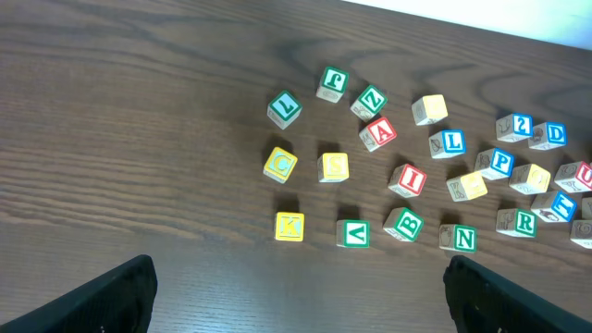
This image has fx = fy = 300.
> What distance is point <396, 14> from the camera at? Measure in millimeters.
Roughly 446 millimeters
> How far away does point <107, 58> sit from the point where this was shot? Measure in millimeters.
Roughly 367 millimeters
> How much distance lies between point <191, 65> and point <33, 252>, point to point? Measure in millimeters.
Roughly 271 millimeters
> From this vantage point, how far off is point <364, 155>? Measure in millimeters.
Roughly 392 millimeters
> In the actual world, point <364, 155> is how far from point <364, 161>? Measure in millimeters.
Roughly 7 millimeters
